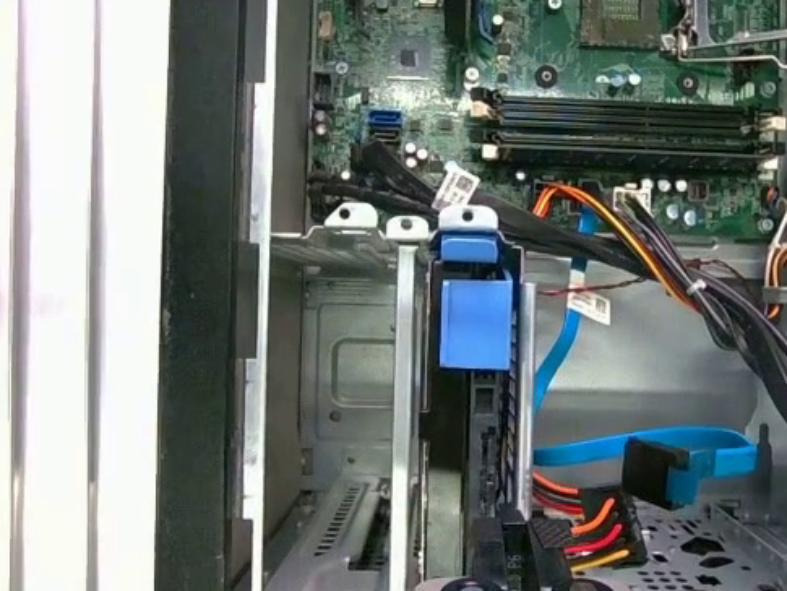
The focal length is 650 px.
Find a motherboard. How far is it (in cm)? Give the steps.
Pixel: (528, 44)
Edges: (317, 53), (781, 72)
Span in pixels = sqrt((781 - 317)^2 + (72 - 53)^2) = 464 px
True span ≈ 24.4 cm
Depth = focal length * true span / span in pixels = 650 * 24.4 / 464 = 34.2 cm
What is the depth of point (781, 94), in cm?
34.8
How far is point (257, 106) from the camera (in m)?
0.179
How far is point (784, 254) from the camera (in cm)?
32.1
